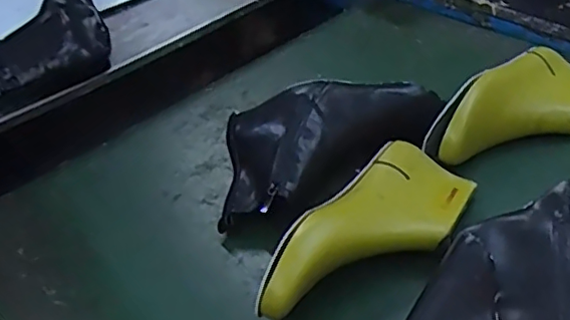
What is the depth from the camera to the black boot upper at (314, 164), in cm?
66.6
